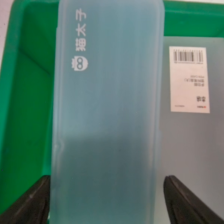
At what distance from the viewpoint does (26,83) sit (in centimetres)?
11.9

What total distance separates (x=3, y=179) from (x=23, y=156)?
0.022m

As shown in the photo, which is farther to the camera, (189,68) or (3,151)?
(189,68)

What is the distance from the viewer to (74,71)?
0.285ft

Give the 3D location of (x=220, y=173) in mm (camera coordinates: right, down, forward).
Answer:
(101, 53, 116)

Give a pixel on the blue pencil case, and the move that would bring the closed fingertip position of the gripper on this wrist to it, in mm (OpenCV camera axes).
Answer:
(106, 106), offset (-5, -54, -8)

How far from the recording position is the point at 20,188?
114 mm

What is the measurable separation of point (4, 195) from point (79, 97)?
0.095 meters

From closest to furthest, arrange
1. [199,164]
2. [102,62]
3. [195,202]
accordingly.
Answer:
[195,202]
[102,62]
[199,164]

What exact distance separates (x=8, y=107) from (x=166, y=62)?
14.3 centimetres

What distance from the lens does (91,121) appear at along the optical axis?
0.086m

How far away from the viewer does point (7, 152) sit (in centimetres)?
10.0

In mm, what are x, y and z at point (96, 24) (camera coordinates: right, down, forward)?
(-11, -58, 89)

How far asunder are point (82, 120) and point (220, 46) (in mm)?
152

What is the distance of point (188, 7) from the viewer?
111mm

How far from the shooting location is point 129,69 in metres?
0.090

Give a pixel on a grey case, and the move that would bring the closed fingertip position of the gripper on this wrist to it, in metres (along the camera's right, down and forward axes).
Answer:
(195, 145), offset (0.076, -0.022, 0.020)

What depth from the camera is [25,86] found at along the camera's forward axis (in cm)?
11.8

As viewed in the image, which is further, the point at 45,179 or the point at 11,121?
the point at 11,121
